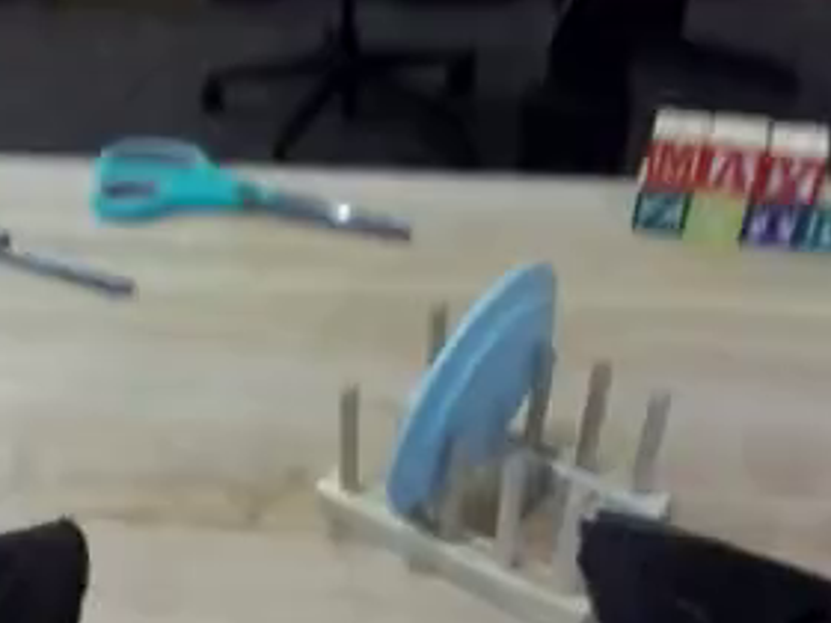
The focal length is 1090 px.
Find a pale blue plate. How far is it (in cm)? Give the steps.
Pixel: (476, 387)
Endpoints: (412, 518), (531, 266)
Apparent size = √((531 - 412)² + (518 - 266)²) = 279 px
Real size ≈ 10.9 cm
Distance from the camera = focal length × real size / apparent size = 1090 × 10.9 / 279 = 42.6 cm
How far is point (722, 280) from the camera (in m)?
0.589
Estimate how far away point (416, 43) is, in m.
2.873
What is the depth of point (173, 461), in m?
0.499
